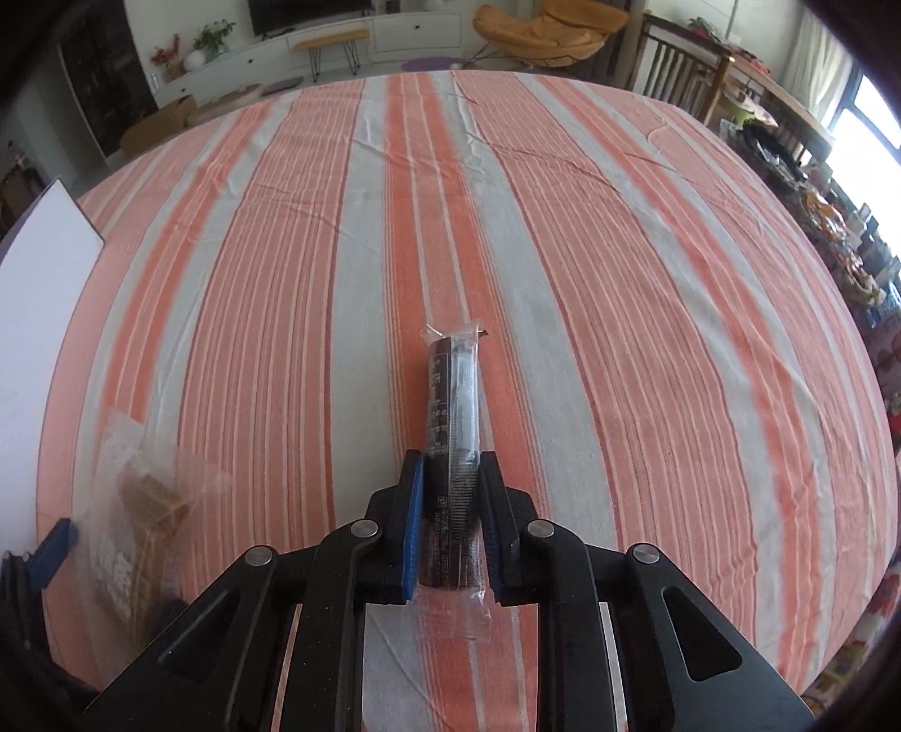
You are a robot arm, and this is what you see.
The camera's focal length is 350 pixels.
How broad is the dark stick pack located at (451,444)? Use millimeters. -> 17 millimeters
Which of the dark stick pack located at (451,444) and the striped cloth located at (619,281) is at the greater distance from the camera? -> the striped cloth
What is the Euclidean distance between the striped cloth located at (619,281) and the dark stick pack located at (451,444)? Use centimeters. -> 12.9 centimeters
